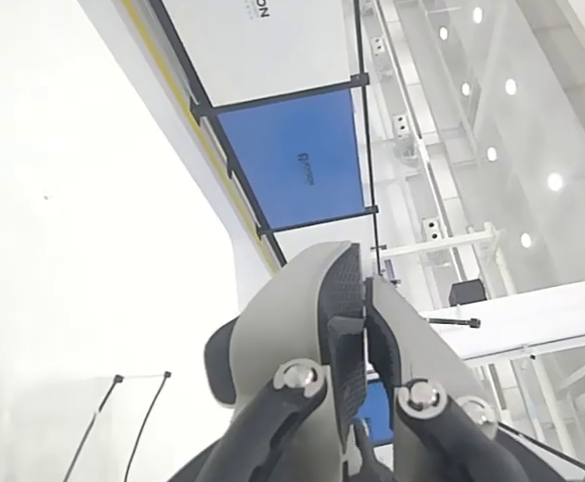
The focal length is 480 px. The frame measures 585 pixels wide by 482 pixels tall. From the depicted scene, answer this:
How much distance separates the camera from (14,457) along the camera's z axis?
0.862 feet

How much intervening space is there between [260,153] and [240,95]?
0.53 metres

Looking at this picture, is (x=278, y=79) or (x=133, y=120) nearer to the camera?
(x=133, y=120)

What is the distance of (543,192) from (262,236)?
2.81m

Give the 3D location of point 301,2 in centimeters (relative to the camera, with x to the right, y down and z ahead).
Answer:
(5.0, -107.8, 217.3)

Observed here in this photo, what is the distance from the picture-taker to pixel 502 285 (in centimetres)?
526.7

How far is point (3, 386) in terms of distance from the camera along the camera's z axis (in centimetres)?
26.9

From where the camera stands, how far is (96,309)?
14.79 inches

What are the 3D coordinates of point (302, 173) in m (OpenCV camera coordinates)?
(0.084, -0.475, 3.355)

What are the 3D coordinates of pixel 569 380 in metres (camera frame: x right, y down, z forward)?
(2.704, 1.364, 4.082)

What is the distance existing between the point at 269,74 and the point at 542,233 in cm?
339.0

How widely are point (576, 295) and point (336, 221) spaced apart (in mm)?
2017

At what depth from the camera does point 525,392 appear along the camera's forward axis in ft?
14.75

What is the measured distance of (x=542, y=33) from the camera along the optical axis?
4.11m

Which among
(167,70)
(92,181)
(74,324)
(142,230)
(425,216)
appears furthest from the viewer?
(425,216)

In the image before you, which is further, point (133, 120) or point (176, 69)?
point (176, 69)

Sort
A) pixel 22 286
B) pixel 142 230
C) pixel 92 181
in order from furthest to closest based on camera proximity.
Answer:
pixel 142 230, pixel 92 181, pixel 22 286

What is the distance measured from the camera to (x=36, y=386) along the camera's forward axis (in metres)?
0.29

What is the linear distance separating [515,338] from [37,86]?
112.97 inches

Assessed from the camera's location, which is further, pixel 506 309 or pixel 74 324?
pixel 506 309

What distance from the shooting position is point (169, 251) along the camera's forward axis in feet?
1.76

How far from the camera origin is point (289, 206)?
146.11 inches

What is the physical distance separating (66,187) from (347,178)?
3197 millimetres
